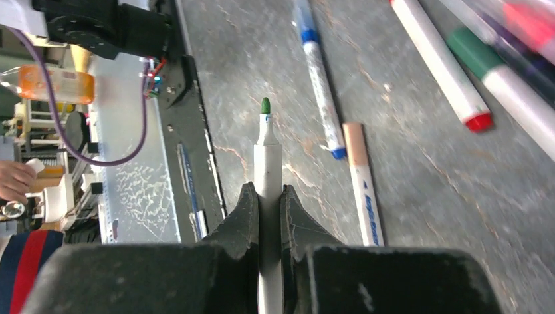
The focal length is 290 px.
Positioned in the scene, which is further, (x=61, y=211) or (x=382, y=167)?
(x=61, y=211)

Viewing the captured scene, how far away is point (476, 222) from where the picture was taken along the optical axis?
0.503 feet

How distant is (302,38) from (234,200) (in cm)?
17.7

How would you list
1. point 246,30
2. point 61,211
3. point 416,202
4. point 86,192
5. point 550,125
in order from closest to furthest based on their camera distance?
point 550,125 < point 416,202 < point 246,30 < point 86,192 < point 61,211

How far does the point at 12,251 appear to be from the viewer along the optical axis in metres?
0.82

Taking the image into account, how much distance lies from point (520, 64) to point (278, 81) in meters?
0.17

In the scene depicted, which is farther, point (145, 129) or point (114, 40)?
point (145, 129)

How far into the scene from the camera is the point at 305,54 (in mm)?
237

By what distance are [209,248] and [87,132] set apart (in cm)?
244.4

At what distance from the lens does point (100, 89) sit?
28.17 inches

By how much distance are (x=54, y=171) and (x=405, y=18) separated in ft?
12.53

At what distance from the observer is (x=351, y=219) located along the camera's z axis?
0.21 meters

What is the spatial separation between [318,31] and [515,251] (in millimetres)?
189

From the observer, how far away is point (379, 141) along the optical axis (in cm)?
19.2

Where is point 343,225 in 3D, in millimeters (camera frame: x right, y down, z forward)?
(49, 50, 212)

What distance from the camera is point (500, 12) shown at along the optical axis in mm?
137

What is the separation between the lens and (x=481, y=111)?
0.473 feet

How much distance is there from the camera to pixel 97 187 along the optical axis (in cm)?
70.6

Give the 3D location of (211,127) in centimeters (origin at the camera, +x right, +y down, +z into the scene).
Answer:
(-8.0, -3.5, 34.5)

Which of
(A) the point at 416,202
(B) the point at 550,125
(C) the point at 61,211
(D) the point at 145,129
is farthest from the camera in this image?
(C) the point at 61,211

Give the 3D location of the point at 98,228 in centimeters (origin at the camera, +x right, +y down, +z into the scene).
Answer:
(-51.5, 20.6, 81.7)

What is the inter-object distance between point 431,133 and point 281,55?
0.15m

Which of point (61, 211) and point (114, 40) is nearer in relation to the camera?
point (114, 40)
